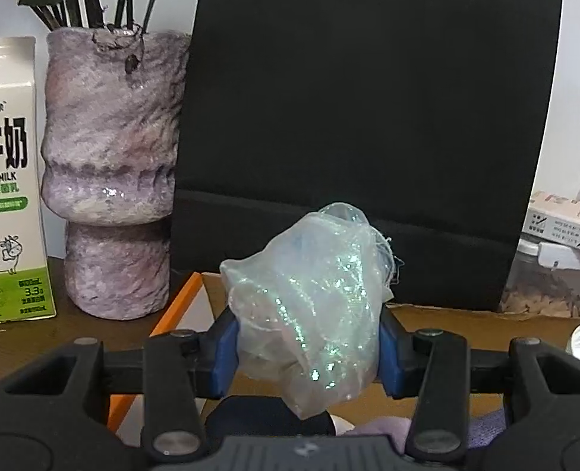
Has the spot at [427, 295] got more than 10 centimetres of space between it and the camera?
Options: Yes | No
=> Yes
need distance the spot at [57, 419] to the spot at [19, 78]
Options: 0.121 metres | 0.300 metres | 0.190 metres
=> 0.300 metres
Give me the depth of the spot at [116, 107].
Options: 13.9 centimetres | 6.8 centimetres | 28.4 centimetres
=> 28.4 centimetres
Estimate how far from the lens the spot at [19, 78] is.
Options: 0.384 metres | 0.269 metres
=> 0.269 metres
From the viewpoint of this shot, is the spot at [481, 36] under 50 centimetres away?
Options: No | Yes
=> Yes
